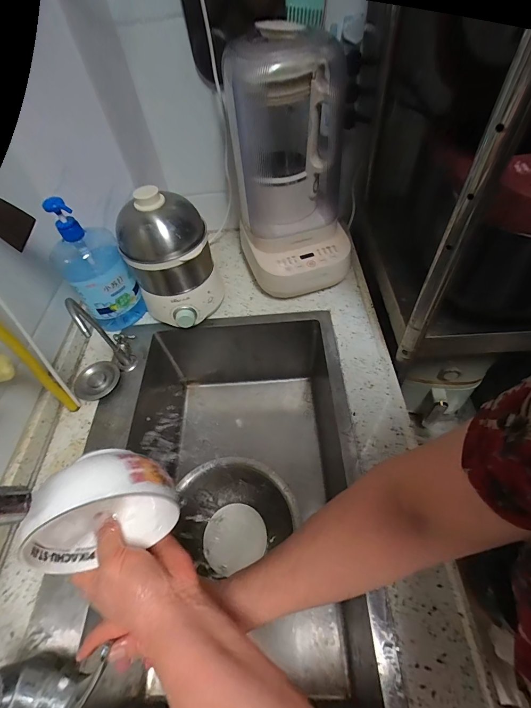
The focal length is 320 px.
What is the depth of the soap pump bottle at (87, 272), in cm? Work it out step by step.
Endpoints: (53, 196), (120, 331)
Real span ≈ 28.4 cm
Apparent span = √((120 - 53)² + (331 - 196)²) = 151 px
Depth = focal length × real span / apparent span = 320 × 28.4 / 151 = 60.2 cm
